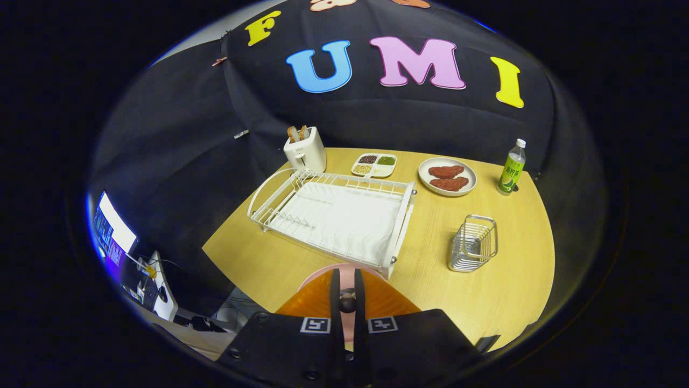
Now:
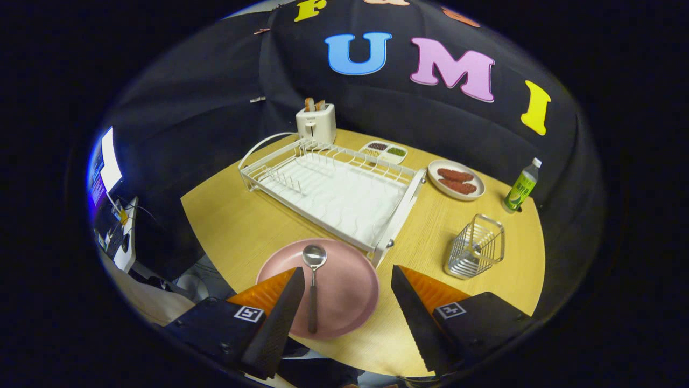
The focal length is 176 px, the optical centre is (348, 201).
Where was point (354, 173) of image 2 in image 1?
[352, 194]
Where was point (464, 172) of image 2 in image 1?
[454, 165]
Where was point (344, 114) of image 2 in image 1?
[328, 132]
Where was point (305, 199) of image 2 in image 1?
[314, 230]
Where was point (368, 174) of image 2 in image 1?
[365, 193]
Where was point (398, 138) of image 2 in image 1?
[386, 145]
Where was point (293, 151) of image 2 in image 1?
[291, 186]
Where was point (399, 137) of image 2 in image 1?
[386, 144]
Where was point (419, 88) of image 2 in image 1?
[391, 91]
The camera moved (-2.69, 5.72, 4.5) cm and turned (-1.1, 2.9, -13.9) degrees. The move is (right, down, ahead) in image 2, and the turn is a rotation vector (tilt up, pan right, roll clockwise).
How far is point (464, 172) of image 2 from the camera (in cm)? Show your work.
In image 1: (454, 165)
Lens distortion: too large to triangulate
Estimated depth ≈ 52.1 cm
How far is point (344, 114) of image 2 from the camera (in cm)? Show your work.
In image 1: (328, 132)
Lens distortion: too large to triangulate
Estimated depth ≈ 79.0 cm
